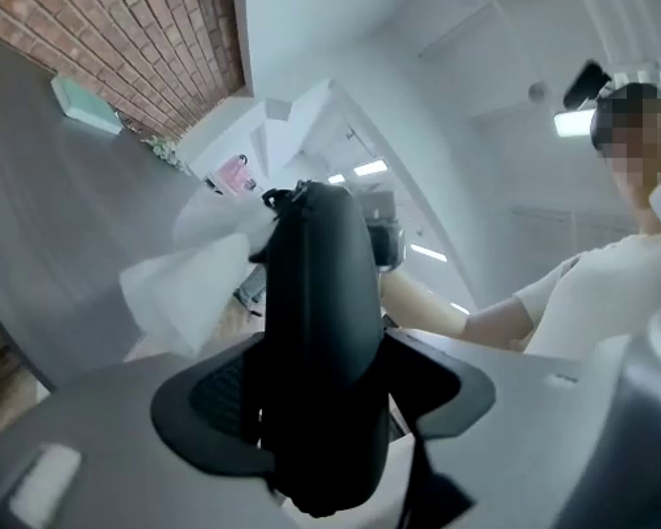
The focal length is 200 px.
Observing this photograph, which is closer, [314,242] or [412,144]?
[314,242]

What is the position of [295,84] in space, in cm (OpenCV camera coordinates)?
(-26.5, -134.0, 111.8)

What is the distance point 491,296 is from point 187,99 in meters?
4.547

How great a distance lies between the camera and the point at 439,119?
1.633 m

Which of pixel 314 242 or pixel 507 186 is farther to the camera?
pixel 507 186

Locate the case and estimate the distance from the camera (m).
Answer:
[320,325], 0.092 m

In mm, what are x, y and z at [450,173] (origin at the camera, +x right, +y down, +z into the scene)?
(1381, -1003, 1897)

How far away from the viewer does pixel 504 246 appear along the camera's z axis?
2.606 m

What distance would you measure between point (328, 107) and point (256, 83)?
2750mm

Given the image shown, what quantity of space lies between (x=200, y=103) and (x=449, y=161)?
7.870ft

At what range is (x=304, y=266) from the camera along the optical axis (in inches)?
3.69

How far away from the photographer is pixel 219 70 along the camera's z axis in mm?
718

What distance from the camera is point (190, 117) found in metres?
0.914

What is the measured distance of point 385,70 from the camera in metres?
1.308

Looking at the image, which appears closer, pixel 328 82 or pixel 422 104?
pixel 328 82

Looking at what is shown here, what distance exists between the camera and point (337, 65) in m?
1.191

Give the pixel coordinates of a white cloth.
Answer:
[182, 288]

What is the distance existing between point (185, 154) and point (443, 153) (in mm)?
2431

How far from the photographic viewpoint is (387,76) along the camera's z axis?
134.0 centimetres
